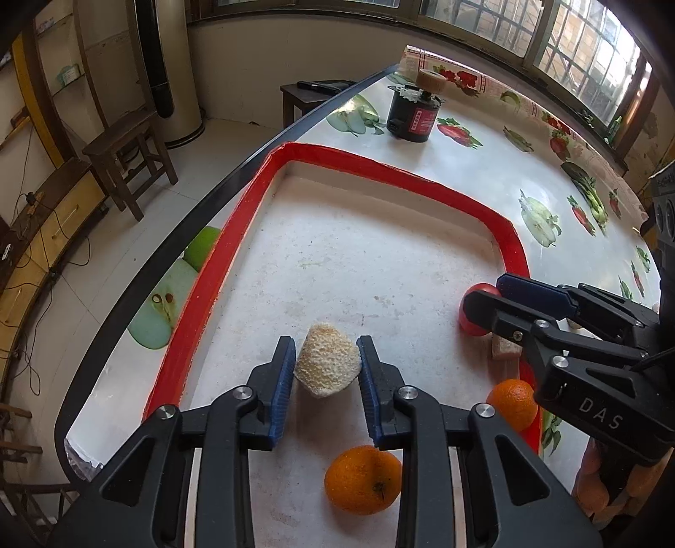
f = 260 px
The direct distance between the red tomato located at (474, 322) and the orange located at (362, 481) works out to 99 mm.
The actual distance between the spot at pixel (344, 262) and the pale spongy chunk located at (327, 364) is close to 79 mm.
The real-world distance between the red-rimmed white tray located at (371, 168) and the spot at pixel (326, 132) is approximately 89 mm.
